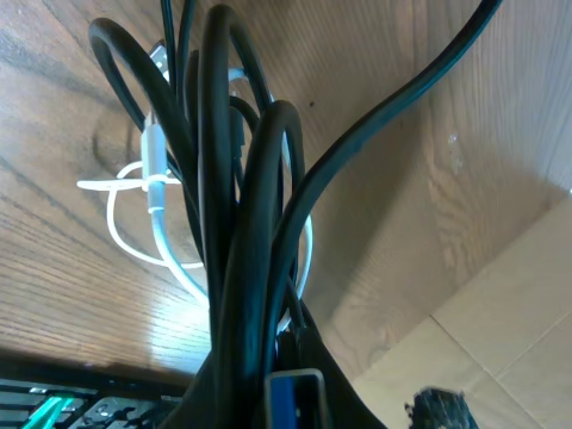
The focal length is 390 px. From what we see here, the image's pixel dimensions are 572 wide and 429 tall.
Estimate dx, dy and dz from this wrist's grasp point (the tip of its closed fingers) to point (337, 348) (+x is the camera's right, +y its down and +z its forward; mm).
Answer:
(95, 202, 589)

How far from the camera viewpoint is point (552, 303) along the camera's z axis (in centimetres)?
78.7

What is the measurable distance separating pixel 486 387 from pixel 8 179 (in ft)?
2.810

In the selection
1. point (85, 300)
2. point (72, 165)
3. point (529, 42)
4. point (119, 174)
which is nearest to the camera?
point (72, 165)

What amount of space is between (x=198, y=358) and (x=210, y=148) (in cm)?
41.9

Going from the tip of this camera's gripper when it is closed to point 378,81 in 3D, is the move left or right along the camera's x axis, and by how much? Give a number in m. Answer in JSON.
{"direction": "right", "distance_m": 0.081}

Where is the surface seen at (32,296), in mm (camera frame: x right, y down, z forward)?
(-179, 58, 264)

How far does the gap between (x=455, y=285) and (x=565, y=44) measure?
51.4 centimetres

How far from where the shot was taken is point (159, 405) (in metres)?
0.402

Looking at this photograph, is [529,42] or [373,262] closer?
[529,42]

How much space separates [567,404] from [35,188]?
34.94 inches

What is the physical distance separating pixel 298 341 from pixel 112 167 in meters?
0.199

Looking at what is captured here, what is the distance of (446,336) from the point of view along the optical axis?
2.733 ft

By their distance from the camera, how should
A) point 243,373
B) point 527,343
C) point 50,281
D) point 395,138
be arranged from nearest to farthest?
1. point 243,373
2. point 50,281
3. point 395,138
4. point 527,343

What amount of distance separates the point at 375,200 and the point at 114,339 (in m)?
0.300

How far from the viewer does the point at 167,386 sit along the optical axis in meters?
0.432

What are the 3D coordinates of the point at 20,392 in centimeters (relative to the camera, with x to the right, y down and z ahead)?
(-20.3, 13.6, 28.4)

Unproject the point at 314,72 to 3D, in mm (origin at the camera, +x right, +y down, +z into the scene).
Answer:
(20, -102, 278)

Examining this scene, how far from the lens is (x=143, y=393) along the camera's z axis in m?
0.388

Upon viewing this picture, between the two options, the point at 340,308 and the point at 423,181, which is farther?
the point at 340,308

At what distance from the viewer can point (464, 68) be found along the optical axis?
375 mm

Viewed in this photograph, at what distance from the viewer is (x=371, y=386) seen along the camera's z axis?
0.844 metres

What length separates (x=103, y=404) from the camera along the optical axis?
34.5cm

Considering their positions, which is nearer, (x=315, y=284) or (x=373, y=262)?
(x=315, y=284)

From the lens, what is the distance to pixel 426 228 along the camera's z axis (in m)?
0.561

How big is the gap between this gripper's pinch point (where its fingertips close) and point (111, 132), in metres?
0.182

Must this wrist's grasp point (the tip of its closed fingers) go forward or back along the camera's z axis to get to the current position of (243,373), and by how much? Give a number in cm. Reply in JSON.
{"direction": "back", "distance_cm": 3.4}
